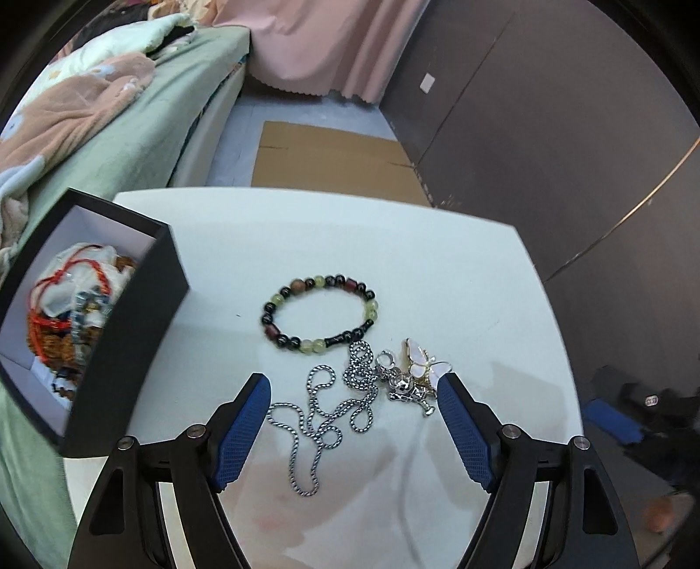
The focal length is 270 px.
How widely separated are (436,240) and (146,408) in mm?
255

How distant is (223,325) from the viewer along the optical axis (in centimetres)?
14.6

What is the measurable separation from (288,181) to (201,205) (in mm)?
742

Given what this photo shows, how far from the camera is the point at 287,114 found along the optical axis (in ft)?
3.416

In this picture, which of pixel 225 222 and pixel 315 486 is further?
pixel 225 222

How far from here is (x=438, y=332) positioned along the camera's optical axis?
0.190m

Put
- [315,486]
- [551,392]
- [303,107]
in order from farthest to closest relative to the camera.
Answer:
[303,107] > [551,392] > [315,486]

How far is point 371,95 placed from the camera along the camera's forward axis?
1.201 m

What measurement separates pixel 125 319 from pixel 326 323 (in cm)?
11.6

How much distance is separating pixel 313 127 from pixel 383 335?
1213 mm

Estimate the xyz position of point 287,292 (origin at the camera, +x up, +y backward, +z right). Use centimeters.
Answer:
(0.7, -16.4, -4.0)

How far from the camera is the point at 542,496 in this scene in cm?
15.0

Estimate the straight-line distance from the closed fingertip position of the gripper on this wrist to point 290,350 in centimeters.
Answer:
4.3

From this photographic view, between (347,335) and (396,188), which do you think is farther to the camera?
(396,188)

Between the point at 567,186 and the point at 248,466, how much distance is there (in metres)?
0.763

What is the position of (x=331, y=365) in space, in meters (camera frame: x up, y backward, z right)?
(-0.037, -0.157, -0.012)

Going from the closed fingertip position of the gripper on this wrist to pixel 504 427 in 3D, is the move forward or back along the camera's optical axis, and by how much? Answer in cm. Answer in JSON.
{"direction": "back", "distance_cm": 6.0}

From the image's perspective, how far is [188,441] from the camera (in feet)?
0.209

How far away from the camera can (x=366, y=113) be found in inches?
49.85

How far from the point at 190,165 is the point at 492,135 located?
844 millimetres

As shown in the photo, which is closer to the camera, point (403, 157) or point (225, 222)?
point (225, 222)

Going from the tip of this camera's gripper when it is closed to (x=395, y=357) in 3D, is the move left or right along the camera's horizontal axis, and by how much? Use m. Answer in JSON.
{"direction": "right", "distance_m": 0.028}

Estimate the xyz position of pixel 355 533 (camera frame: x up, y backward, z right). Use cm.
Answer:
(-13.2, -11.4, 0.2)

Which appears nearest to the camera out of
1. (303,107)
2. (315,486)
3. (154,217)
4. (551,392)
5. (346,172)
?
(315,486)

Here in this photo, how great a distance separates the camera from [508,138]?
590mm

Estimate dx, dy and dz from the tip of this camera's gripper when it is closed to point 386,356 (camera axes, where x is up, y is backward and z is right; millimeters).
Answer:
(1, -39, 22)

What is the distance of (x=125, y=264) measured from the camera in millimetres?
111
